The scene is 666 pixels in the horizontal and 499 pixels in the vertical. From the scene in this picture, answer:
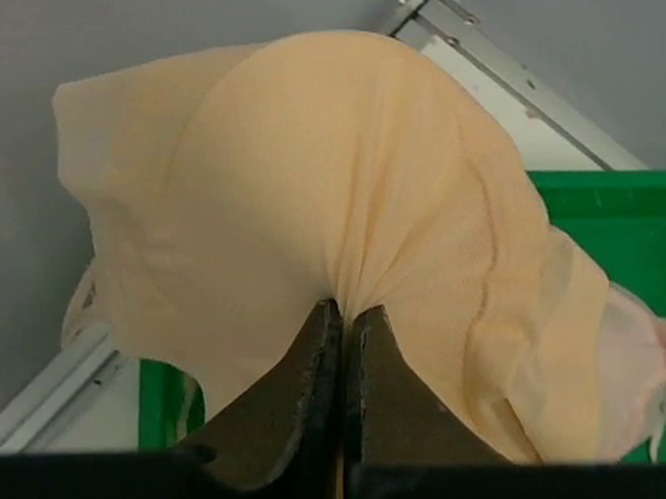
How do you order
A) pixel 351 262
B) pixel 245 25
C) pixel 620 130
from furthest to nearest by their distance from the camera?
pixel 620 130 > pixel 245 25 > pixel 351 262

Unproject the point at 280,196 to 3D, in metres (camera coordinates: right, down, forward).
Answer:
(-0.010, -0.011, 0.138)

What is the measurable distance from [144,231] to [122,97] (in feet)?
0.102

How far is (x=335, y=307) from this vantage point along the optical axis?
0.448 ft

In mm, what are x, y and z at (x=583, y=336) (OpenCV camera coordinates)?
(58, 20, 153)

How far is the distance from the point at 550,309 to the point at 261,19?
9.46 inches

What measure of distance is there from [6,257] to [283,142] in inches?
7.85

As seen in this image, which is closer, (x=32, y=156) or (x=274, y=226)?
(x=274, y=226)

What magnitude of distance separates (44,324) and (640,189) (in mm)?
358

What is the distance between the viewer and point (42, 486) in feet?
0.115

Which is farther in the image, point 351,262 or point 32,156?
point 32,156

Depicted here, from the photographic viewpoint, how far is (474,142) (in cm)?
15.1

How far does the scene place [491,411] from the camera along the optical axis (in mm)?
138

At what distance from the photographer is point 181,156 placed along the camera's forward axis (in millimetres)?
148

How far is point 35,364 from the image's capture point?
40.8 centimetres

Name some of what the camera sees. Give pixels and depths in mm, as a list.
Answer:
- bra [339,153]: 140 mm

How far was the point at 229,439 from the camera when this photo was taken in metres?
0.082

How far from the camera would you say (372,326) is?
0.128 meters
